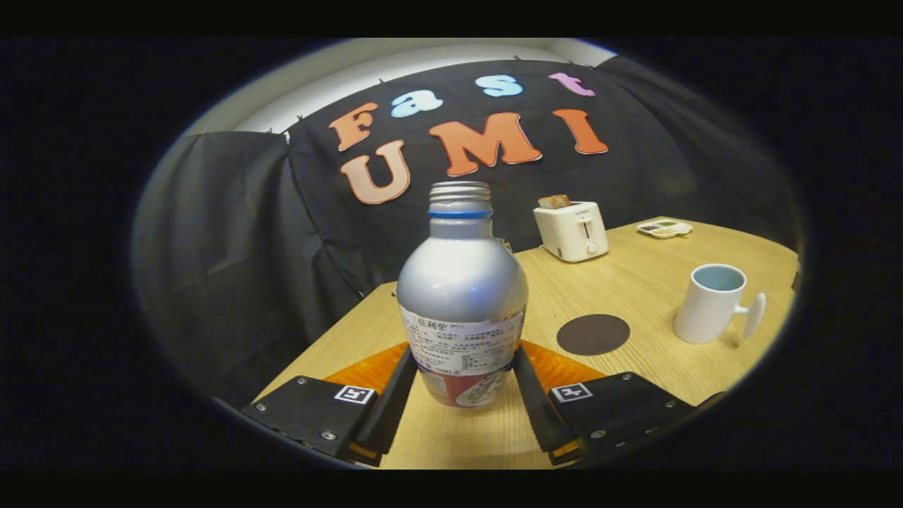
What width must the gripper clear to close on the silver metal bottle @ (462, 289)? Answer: 6.1 cm
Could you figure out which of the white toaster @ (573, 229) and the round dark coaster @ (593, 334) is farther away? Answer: The white toaster
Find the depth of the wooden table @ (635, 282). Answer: 29.5 cm
